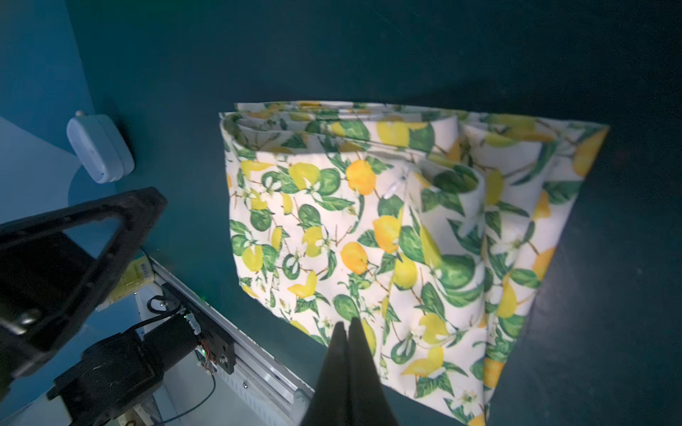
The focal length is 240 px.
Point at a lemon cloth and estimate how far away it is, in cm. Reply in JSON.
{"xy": [399, 210], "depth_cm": 13.5}
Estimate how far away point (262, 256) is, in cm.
20.1
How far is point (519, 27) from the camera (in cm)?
10.8
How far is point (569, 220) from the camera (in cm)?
11.7
